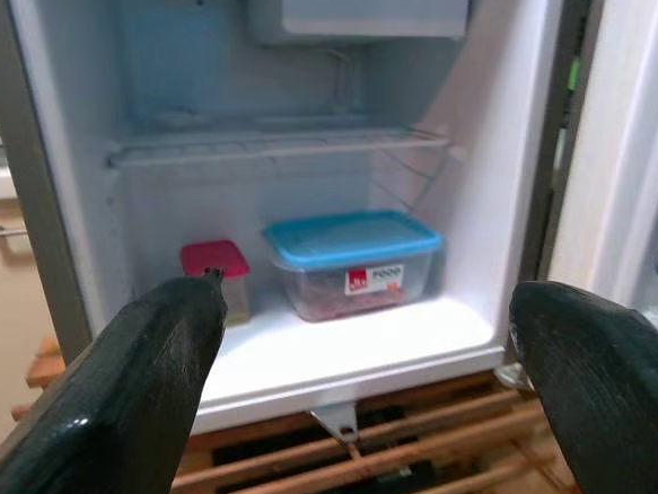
Input: Is the surface at <383, 425> at a shallower depth than the surface at <651, 17>? Yes or no?
Output: no
Input: Checking: how far is the surface at <578, 179> from my camera right now? A rough figure will do.
Output: 361 mm
Input: Compare the surface at <613, 271> with the surface at <221, 240>: which one is closer to the camera?
Output: the surface at <613, 271>
Input: Say the depth of the surface at <114, 343>. A rough figure will do.
Output: 67 mm
Input: What distance separates the surface at <85, 328> from the camera? A rough figure will do.
Output: 357 mm
Input: Can you estimate how far the surface at <613, 271> is from the surface at <383, 425>? A rough figure will do.
Output: 245 mm
